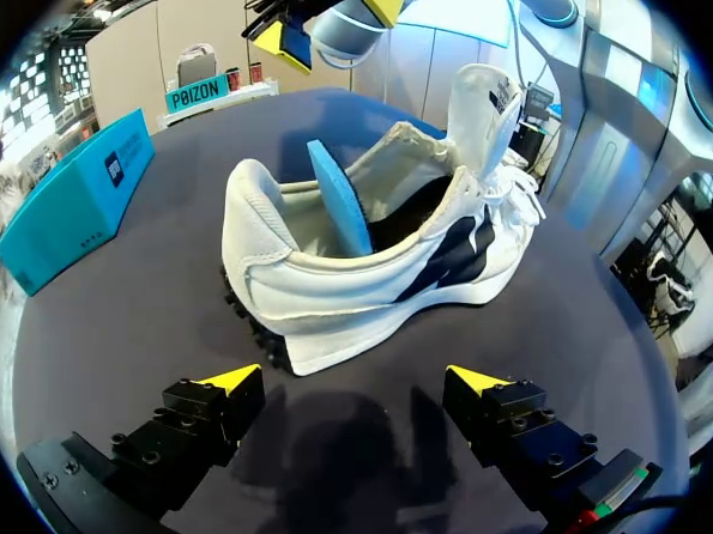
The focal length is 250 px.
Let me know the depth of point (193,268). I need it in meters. 0.210
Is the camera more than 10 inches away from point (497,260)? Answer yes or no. no
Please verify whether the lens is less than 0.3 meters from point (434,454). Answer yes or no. yes
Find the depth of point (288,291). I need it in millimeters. 108
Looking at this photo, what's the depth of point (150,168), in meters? 0.379
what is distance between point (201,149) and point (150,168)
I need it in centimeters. 13.1
